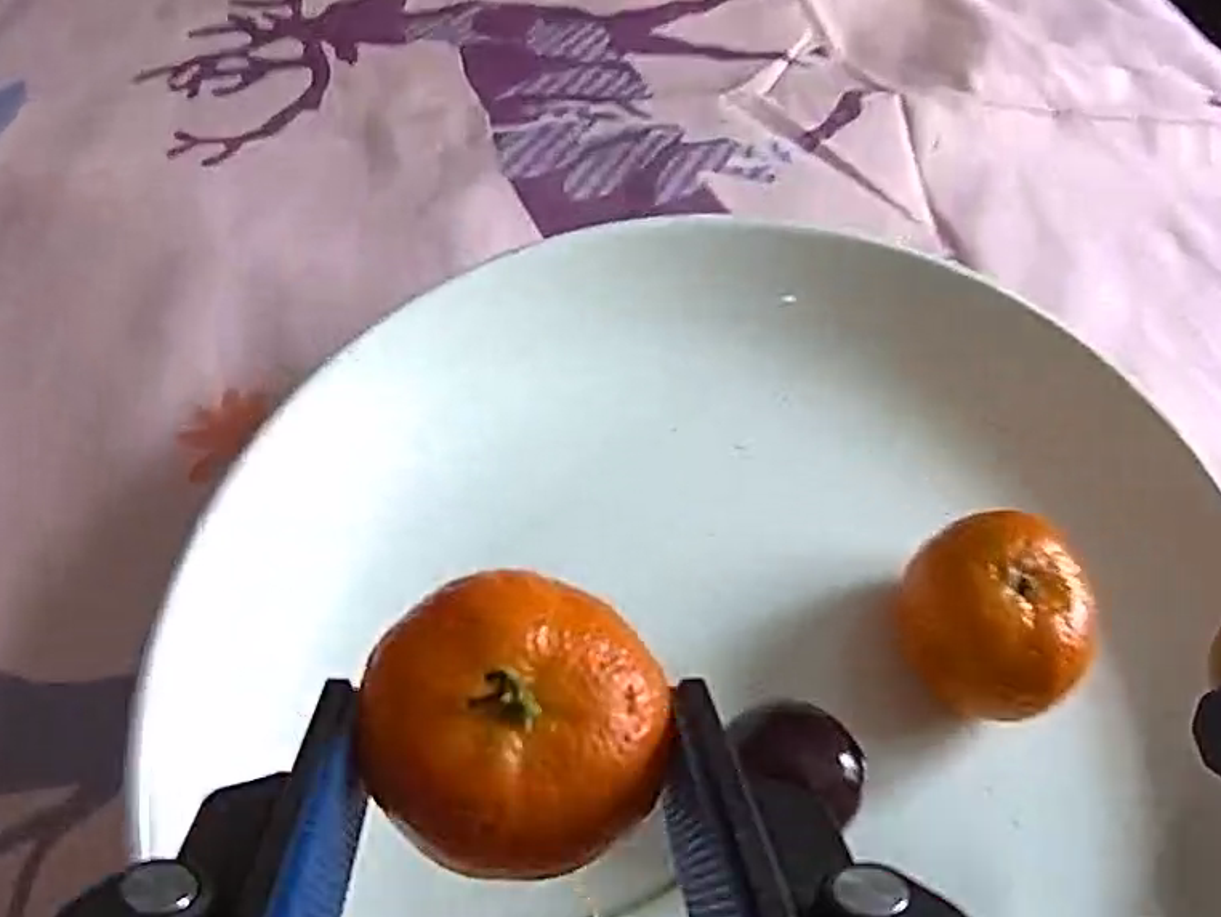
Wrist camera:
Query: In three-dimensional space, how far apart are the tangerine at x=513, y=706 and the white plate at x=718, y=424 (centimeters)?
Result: 13.5 cm
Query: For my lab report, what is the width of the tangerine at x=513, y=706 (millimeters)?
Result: 37 mm
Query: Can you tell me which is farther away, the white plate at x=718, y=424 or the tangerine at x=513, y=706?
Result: the white plate
